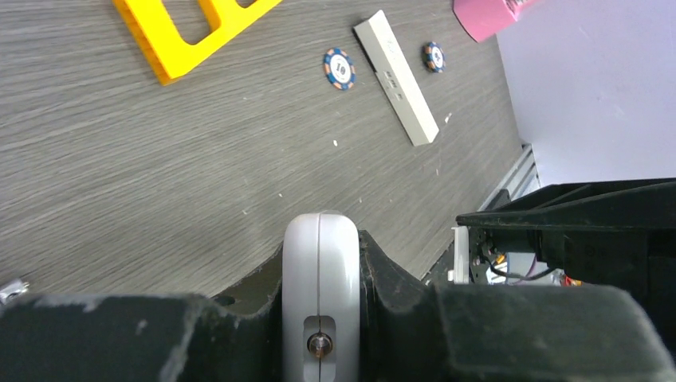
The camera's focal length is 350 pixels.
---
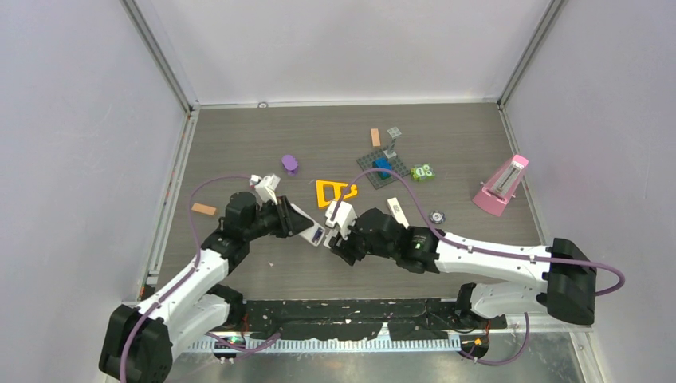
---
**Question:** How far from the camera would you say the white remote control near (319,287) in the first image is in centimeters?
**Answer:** 7.7 cm or so.

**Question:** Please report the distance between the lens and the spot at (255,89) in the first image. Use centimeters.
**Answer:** Maybe 26.6 cm.

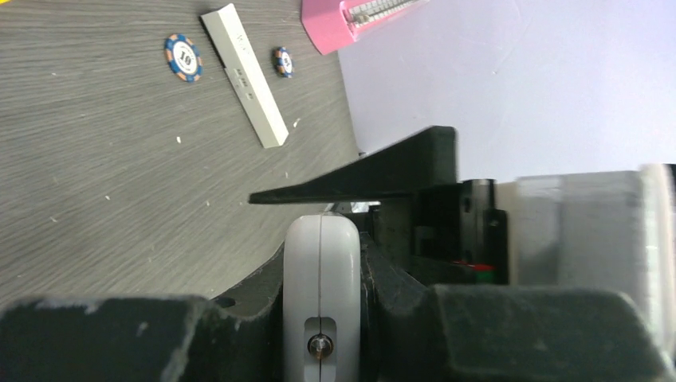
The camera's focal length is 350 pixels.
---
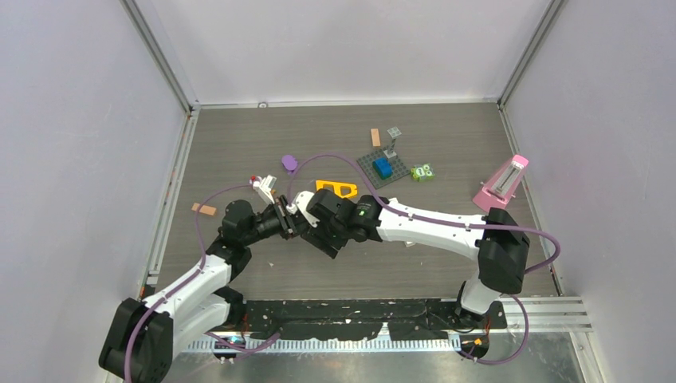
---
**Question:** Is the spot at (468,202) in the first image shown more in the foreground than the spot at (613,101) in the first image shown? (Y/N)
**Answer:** Y

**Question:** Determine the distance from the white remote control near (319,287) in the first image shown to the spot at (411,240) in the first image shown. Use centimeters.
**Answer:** It's about 33.5 cm.

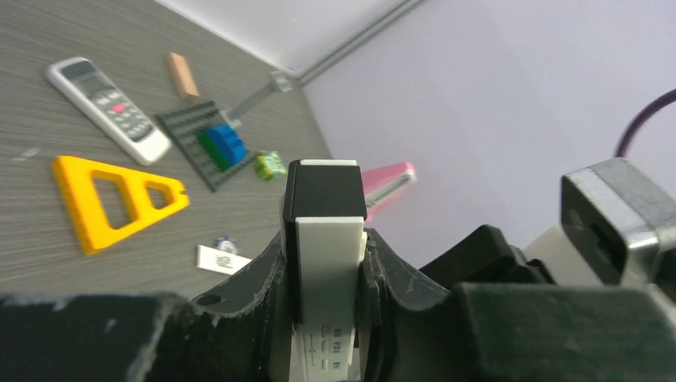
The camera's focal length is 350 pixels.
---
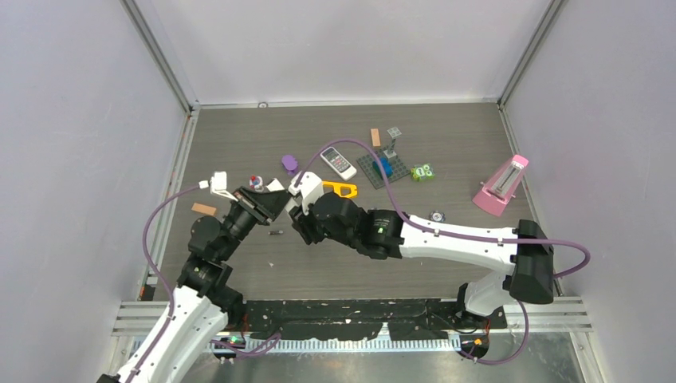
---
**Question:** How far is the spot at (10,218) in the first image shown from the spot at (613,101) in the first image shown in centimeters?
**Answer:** Somewhere around 82.2 cm.

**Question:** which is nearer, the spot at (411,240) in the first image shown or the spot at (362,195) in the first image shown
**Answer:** The spot at (362,195) in the first image shown sits closer.

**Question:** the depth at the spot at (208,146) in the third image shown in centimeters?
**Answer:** Its depth is about 32.1 cm.

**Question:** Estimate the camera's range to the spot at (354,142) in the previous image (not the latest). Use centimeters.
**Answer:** The spot at (354,142) in the previous image (not the latest) sits about 94.3 cm away.

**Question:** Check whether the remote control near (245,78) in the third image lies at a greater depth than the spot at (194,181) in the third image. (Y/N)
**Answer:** Y

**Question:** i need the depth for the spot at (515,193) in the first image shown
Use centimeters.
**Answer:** I'd estimate 65.5 cm.

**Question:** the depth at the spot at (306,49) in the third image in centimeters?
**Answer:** Looks like 56.7 cm.

